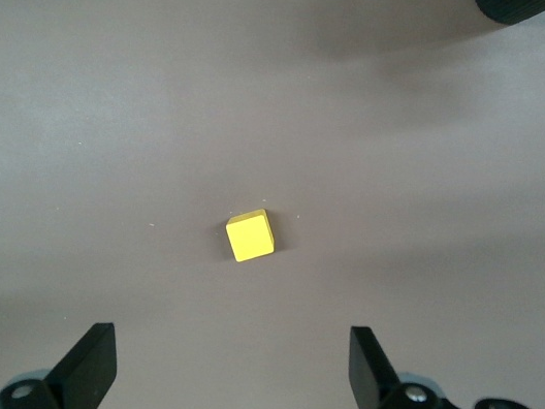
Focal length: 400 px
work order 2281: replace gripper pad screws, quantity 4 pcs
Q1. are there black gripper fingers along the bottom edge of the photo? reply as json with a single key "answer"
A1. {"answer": "yes"}

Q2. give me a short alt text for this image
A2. a yellow block on a grey surface seen from above between two black gripper fingers.

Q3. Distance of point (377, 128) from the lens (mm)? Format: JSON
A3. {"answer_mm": 516}

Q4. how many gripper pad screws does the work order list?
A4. it lists 4 pcs.

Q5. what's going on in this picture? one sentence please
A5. a small yellow block sits alone on a plain grey surface, with two black gripper fingers at the bottom and a dark object poking in at the top right.

